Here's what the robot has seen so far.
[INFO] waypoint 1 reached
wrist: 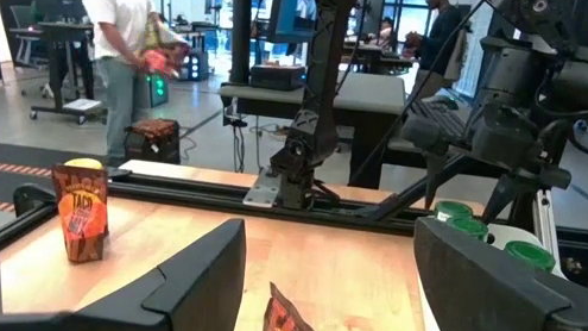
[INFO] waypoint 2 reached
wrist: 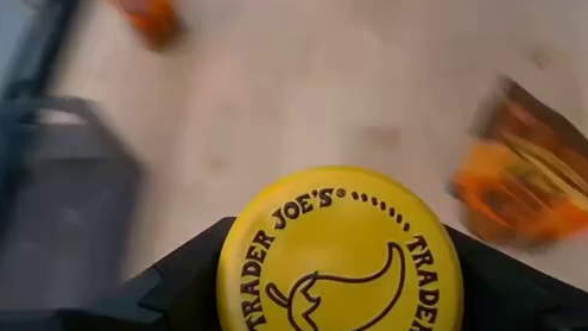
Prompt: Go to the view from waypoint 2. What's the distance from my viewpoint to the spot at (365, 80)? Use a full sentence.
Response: The spot at (365, 80) sits 34 cm from the camera.

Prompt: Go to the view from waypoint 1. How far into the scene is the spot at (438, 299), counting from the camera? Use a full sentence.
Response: By my estimate, the spot at (438, 299) is 9 cm from the camera.

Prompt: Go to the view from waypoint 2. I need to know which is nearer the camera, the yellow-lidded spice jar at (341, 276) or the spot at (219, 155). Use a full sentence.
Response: Out of the yellow-lidded spice jar at (341, 276) and the spot at (219, 155), closest to the camera is the yellow-lidded spice jar at (341, 276).

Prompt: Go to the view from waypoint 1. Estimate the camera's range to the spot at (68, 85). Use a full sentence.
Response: The spot at (68, 85) is at a depth of 467 cm.

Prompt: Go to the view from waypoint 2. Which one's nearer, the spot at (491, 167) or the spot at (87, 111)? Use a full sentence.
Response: Of the spot at (491, 167) and the spot at (87, 111), nearest the camera position is the spot at (491, 167).

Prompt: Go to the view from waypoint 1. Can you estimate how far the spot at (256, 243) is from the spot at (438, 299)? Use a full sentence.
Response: The segment joining the spot at (438, 299) and the spot at (256, 243) has a length of 50 cm.

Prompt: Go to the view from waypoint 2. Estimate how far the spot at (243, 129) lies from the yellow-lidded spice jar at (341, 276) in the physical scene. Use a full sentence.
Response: distance from the yellow-lidded spice jar at (341, 276) to the spot at (243, 129) is roughly 28 cm

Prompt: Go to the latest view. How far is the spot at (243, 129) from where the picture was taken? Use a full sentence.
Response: The spot at (243, 129) appears at a camera distance of 34 cm.

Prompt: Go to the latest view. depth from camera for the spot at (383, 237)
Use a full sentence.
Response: The range from the camera to the spot at (383, 237) is 7 cm.

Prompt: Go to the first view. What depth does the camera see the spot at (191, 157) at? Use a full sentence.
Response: The camera is separated from the spot at (191, 157) by 330 cm.

